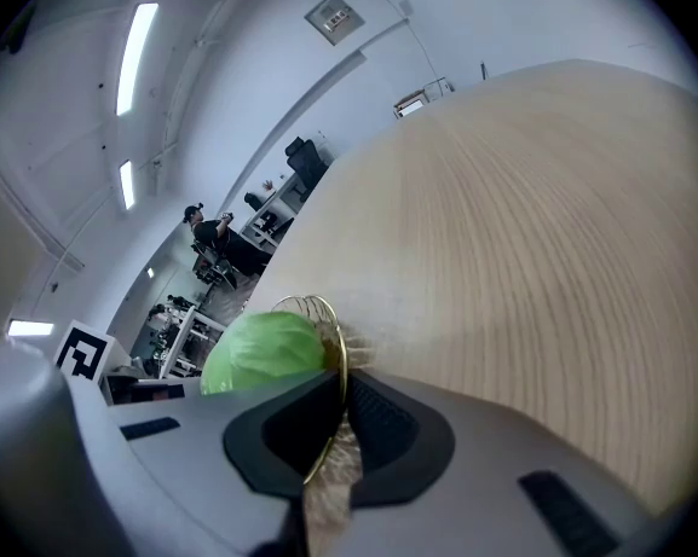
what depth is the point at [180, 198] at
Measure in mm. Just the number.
3539
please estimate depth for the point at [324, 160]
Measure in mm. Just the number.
2674
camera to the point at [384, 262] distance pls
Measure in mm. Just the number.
162
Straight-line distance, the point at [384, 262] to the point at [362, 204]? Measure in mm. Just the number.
138
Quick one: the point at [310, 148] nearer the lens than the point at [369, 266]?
No
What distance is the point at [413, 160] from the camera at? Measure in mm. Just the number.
249
